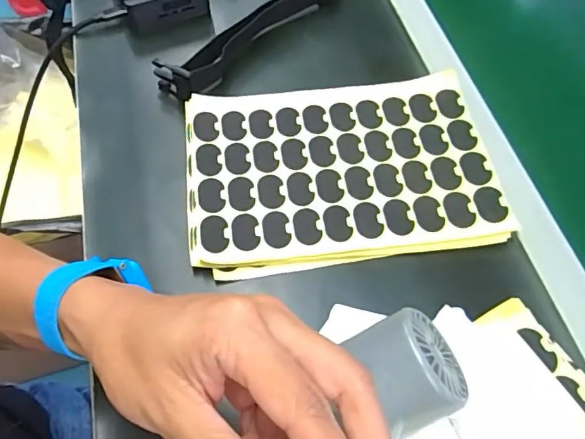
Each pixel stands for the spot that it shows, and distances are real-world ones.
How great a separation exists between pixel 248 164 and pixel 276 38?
0.16 m

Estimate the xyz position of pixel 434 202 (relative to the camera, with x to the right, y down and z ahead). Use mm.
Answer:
(103, -13, 369)

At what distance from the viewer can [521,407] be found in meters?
0.30

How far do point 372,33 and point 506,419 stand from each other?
0.34m

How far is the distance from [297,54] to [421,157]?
158mm

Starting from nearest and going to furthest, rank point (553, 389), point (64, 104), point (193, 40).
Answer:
point (553, 389), point (193, 40), point (64, 104)

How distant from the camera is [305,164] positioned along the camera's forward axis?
1.264ft

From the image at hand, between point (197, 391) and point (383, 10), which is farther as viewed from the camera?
point (383, 10)

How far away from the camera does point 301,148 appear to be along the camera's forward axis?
0.39 meters

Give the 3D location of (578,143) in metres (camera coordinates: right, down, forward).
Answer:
(0.411, -0.110, 0.741)

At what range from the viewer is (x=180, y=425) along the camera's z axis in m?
0.17

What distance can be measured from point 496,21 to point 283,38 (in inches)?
14.53

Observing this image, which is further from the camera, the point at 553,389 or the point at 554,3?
the point at 554,3

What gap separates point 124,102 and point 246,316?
31.7 centimetres

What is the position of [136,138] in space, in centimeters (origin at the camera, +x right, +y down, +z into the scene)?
(-12.9, -6.7, 40.6)

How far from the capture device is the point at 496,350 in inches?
12.47

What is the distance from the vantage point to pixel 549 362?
1.018 feet

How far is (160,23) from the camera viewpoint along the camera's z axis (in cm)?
46.2

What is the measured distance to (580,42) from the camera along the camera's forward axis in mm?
692

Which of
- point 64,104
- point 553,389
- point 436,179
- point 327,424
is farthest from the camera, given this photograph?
point 64,104

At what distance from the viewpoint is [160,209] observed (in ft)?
1.23

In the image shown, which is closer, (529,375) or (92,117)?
(529,375)

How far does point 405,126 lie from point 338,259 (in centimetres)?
13.0
